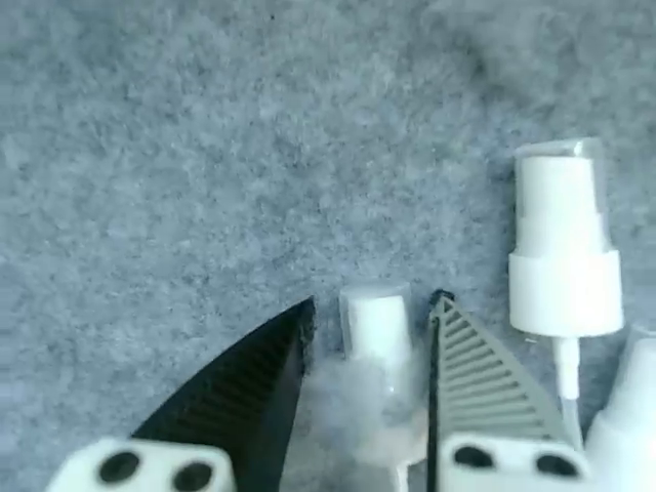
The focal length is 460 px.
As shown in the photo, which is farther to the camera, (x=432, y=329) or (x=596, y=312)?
(x=432, y=329)

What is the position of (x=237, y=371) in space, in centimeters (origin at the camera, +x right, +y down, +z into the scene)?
(-2.0, 2.8, 10.3)

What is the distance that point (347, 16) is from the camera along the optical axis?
0.109 m

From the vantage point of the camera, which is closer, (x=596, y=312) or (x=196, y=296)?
(x=596, y=312)

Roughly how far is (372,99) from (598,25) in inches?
2.05

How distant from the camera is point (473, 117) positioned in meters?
0.110

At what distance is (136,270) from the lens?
12.8 cm

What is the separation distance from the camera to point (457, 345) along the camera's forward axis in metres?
0.105

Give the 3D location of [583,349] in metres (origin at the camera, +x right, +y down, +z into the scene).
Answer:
(0.065, 0.026, 0.117)

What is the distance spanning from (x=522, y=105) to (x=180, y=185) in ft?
0.284

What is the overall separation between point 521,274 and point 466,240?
0.017 m

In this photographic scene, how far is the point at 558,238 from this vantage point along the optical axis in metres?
0.097

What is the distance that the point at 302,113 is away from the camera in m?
0.115

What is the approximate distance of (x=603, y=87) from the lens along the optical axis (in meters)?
0.105

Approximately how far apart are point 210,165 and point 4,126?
5.8cm

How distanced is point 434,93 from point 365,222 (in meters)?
0.035

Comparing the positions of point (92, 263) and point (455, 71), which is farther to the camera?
point (92, 263)

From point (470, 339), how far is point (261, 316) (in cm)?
5.5

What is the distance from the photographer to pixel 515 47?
0.347 feet

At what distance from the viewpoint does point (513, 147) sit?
0.110 meters

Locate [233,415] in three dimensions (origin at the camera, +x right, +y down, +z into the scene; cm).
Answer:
(-1.8, 3.3, 9.1)
